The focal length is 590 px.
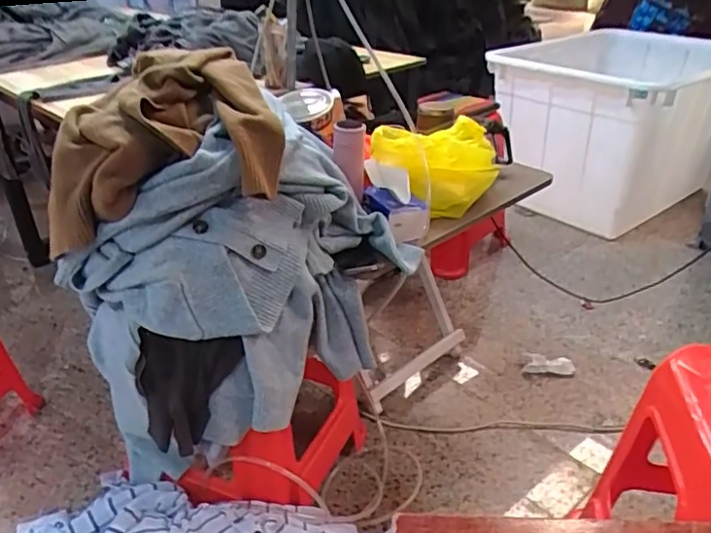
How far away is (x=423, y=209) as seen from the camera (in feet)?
3.429

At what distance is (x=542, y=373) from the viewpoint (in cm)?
147.7

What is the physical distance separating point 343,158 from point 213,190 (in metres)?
0.328

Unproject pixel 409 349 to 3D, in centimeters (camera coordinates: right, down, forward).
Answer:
(14.8, 22.7, 160.6)

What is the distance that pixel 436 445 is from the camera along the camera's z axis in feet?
4.345

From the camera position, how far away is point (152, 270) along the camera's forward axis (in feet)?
2.686

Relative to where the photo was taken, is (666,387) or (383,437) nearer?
(666,387)

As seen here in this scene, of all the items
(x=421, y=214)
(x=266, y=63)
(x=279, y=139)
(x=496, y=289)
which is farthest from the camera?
(x=496, y=289)

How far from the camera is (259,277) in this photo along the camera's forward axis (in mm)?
875

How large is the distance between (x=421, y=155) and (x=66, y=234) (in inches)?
23.82

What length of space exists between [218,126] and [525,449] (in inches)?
37.84

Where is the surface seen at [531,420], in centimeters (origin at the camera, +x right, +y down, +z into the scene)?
(41.3, 36.1, 137.5)

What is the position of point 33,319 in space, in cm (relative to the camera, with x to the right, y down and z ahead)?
(-89.0, 14.6, 162.0)

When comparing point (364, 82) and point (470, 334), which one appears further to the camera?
point (470, 334)

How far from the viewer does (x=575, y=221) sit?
6.817 feet

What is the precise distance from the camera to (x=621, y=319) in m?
1.628

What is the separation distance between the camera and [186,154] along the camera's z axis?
0.802 meters

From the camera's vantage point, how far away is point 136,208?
31.63 inches

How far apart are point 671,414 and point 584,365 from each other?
0.631 m

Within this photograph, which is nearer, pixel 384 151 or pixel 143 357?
pixel 143 357

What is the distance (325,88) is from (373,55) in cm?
12.6

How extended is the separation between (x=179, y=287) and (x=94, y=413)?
2.380 ft

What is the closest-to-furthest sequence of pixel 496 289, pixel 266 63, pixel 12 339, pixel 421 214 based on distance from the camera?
pixel 421 214 < pixel 266 63 < pixel 12 339 < pixel 496 289
